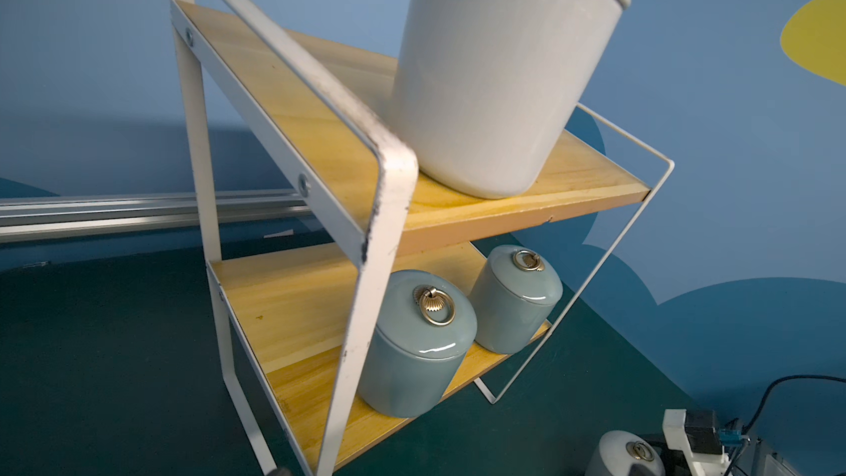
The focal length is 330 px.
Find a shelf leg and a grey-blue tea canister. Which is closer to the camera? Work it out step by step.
Shelf leg: pixel (492, 397), depth: about 48.0 cm
Grey-blue tea canister: pixel (519, 289), depth: about 27.7 cm
Compare the depths: 27.7 < 48.0
Closer: grey-blue tea canister
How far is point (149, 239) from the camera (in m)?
0.440
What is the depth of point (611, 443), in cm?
41.7
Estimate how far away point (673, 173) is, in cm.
66.8
